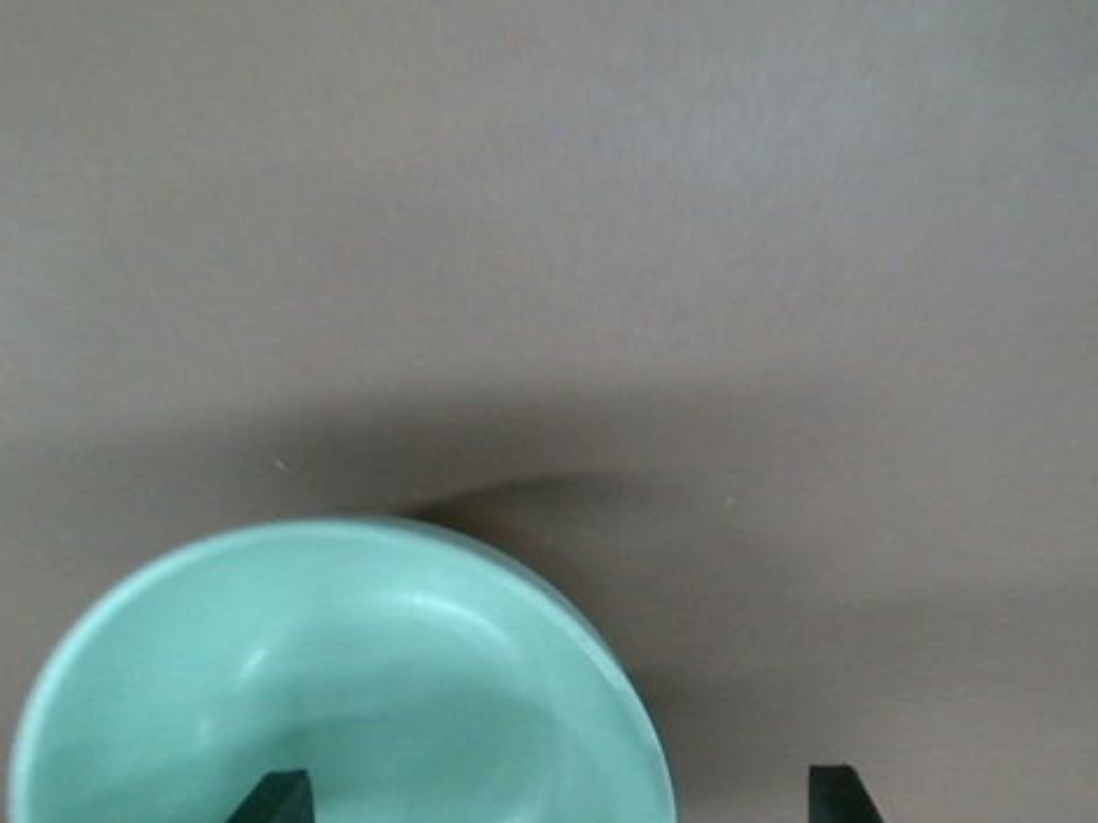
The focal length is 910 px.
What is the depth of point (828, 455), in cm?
21.0
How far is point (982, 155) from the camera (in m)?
0.198
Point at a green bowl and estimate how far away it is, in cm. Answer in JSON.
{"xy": [472, 737], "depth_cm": 21.6}
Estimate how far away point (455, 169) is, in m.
0.198
